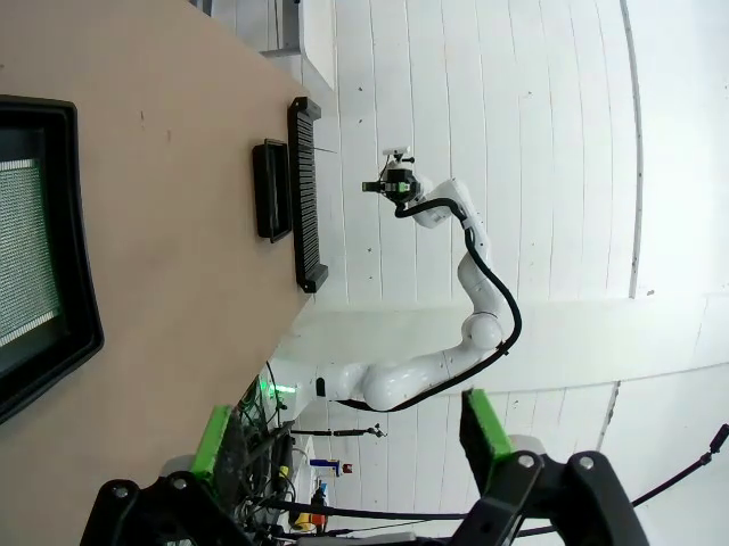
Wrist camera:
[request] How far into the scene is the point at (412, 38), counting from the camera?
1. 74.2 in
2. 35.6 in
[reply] 1. 74.2 in
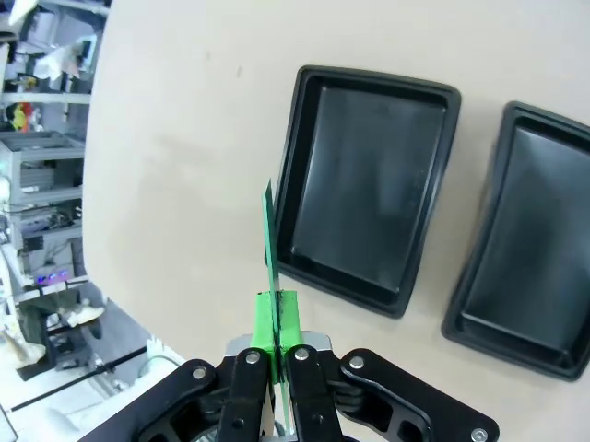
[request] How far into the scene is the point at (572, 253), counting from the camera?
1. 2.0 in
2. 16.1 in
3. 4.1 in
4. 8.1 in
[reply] 4. 8.1 in
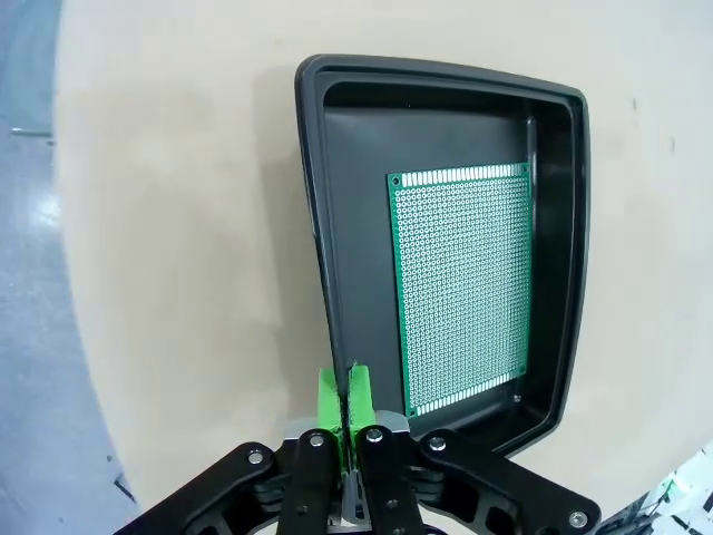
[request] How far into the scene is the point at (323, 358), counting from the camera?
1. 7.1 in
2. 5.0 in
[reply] 1. 7.1 in
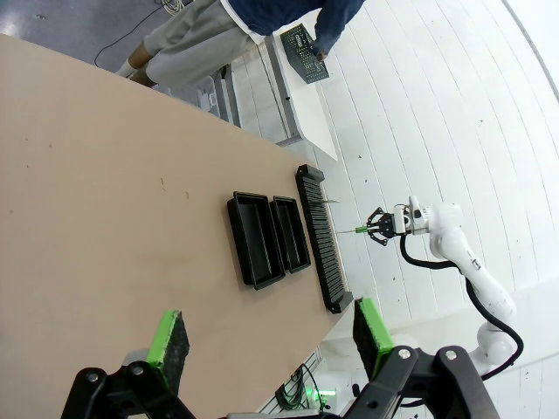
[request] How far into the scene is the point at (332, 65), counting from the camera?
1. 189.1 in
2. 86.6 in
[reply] 2. 86.6 in
